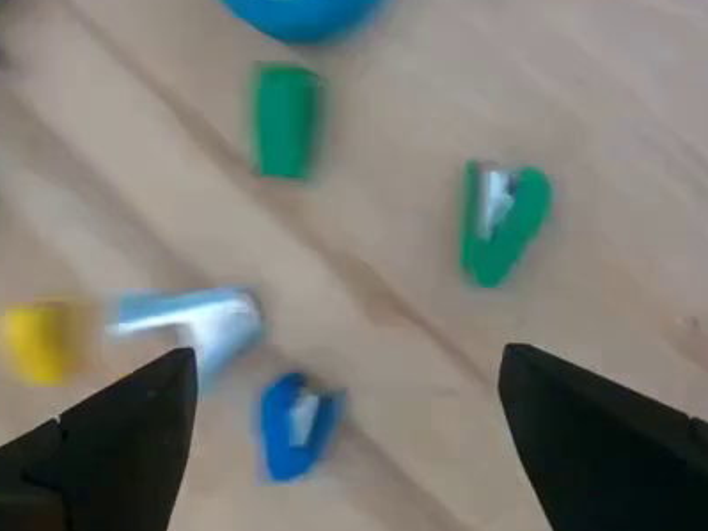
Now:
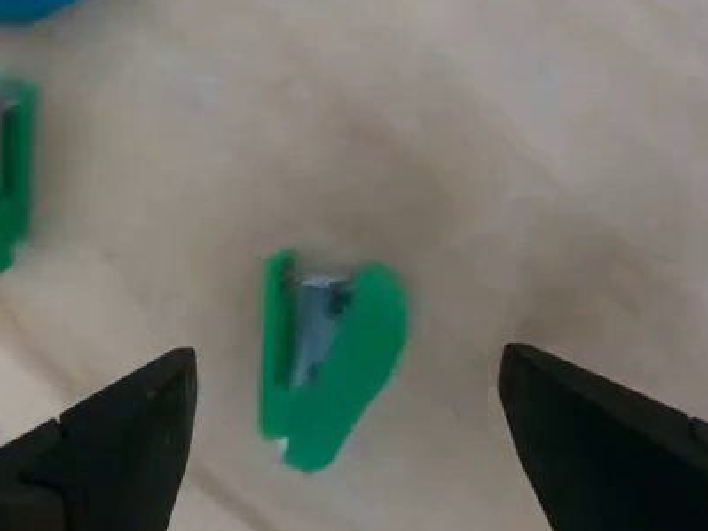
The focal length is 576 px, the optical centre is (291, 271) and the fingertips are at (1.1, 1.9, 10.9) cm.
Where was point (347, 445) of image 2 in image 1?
[514, 269]
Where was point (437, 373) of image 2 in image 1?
[569, 236]
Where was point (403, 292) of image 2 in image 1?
[549, 184]
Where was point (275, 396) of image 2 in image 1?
[465, 240]
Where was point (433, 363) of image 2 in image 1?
[567, 226]
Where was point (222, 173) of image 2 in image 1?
[438, 119]
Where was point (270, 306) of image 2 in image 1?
[466, 190]
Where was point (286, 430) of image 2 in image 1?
[474, 263]
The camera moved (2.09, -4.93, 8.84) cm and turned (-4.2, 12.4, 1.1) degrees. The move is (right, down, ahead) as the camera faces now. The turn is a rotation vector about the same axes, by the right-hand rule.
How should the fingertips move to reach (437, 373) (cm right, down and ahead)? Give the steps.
Same point in image 1: (569, 236)
Lens distortion: small
With the camera's turn undone = (569, 236) rotated by (4.2, -12.4, -1.1) degrees = (428, 194)
Parallax in y = 194 - 373 = -179 px
Pixels from centre = 194 - 271 = -77 px
Depth = (focal length * move down - pixels from centre * move ahead) / parallax = (576 * (-4.93) - (-77) * 8.84) / (-179) = (-2839.68 - (-680.68)) / (-179) = -2159 / (-179) = 12.1 cm
Right of the camera = (x - centre x) * depth / focal length = (437 - 291) * 12.1 / 576 = 3.1 cm
Down from the camera = (y - centre y) * depth / focal length = (373 - 271) * 12.1 / 576 = 2.1 cm
Offset = (right, down, depth) - fingertips = (3.1, 2.1, 12.1) - (1.1, 1.9, 10.9) = (2.0, 0.2, 1.2) cm
Is that point where the fingertips would close? maybe
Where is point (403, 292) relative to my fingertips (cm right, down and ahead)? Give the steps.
Same point in image 1: (549, 184)
Lens distortion: small
With the camera's turn undone = (549, 184) rotated by (4.2, -12.4, -1.1) degrees = (411, 144)
Parallax in y = 144 - 292 = -148 px
Pixels from centre = 144 - 271 = -127 px
Depth = (focal length * move down - pixels from centre * move ahead) / parallax = (576 * (-4.93) - (-127) * 8.84) / (-148) = (-2839.68 - (-1122.68)) / (-148) = -1717 / (-148) = 11.6 cm
Right of the camera = (x - centre x) * depth / focal length = (403 - 291) * 11.6 / 576 = 2.3 cm
Down from the camera = (y - centre y) * depth / focal length = (292 - 271) * 11.6 / 576 = 0.4 cm
Offset = (right, down, depth) - fingertips = (2.3, 0.4, 11.6) - (1.1, 1.9, 10.9) = (1.2, -1.5, 0.7) cm
Is that point where the fingertips would close? maybe
